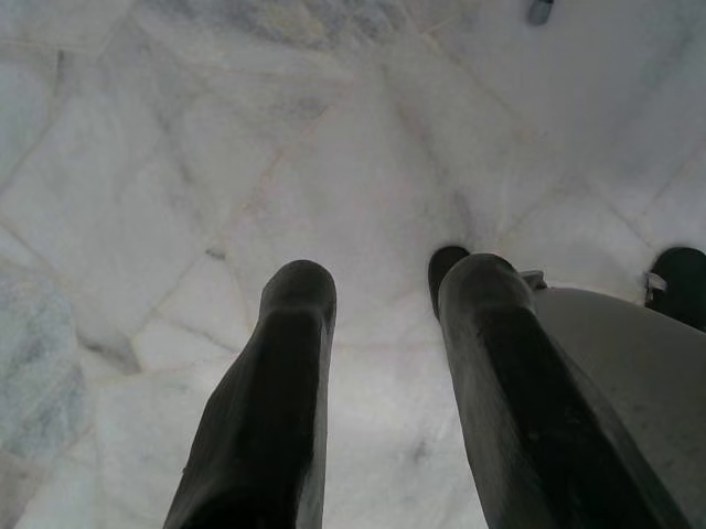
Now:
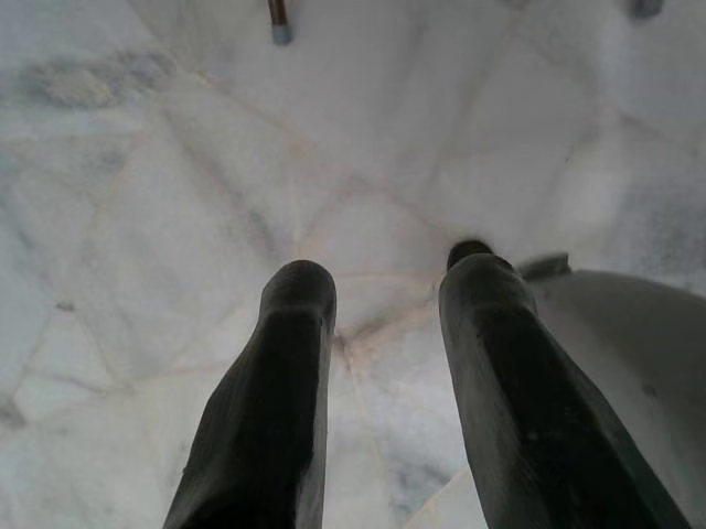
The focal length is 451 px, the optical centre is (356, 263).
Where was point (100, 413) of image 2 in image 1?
hidden
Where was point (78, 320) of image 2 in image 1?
[228, 271]
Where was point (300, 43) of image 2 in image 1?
[550, 28]
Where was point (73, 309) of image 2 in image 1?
[224, 257]
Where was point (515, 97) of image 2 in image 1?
out of view
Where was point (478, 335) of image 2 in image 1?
on the gripper
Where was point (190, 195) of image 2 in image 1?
[391, 161]
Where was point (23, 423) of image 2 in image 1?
[138, 370]
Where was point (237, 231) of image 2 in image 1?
[435, 210]
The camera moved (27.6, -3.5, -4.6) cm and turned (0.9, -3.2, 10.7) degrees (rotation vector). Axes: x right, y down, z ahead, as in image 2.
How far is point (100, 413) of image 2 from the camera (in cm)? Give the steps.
Match in image 1: hidden, so can't triangulate
Depth ≈ 67.2 cm
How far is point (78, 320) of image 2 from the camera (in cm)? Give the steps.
Match in image 1: (228, 271)
Lens distortion: small
With the camera's turn undone = (228, 271) rotated by (-0.9, 3.2, -10.7) degrees = (259, 299)
Parallax in x = 259 − 78 = 181 px
Pixels from centre = 259 − 356 = -97 px
Depth = (focal length × move right − pixels from centre × move ahead) ÷ parallax = (451 × 27.6 − (-97) × (-4.6)) ÷ 181 = (12447.6 − 446.2) ÷ 181 = 12001.4 ÷ 181 = 66.3 cm
